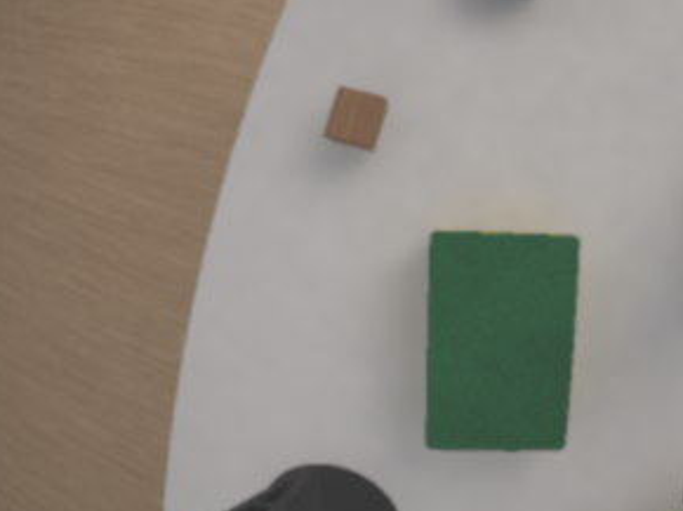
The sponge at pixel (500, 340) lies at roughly 24.2cm from the camera.
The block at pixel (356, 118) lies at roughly 26.0cm from the camera.
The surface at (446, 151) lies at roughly 27.1cm from the camera.
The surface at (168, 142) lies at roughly 121.8cm from the camera.
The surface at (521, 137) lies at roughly 26.1cm from the camera.
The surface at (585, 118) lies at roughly 25.3cm from the camera.
